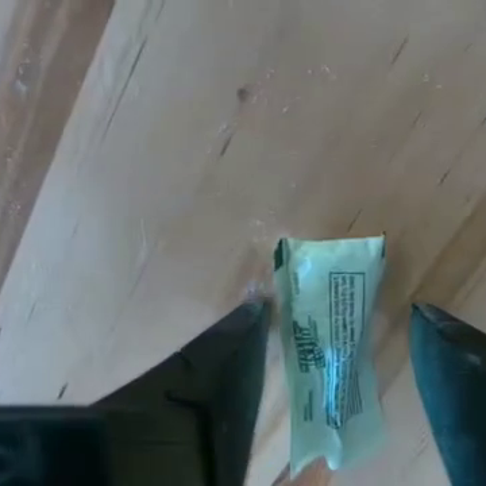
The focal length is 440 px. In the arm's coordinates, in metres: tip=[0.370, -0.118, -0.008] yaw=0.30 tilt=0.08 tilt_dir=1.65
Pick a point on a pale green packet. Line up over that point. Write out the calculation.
Pale green packet: at (326, 270)
Going straight down, the gripper lands at: (344, 323)
Offset right in the image ≈ -0.005 m
Offset up in the image ≈ 0.020 m
Image right, in the arm's axes = (cos(yaw), sin(yaw)) = (cos(0.30), sin(0.30)) = (0.955, 0.296)
Image up, in the arm's axes = (-sin(yaw), cos(yaw)) = (-0.296, 0.955)
Move = offset right * image right + offset up * image up = -0.005 * (0.955, 0.296) + 0.020 * (-0.296, 0.955) = (-0.011, 0.018) m
Goal = tip + move = (0.370, -0.118) + (-0.011, 0.018) = (0.359, -0.100) m
Length of the move = sqrt((-0.011)^2 + 0.018^2) = 0.021 m
Lined up before the move (within 0.02 m)? 0.021 >= 0.02, so no
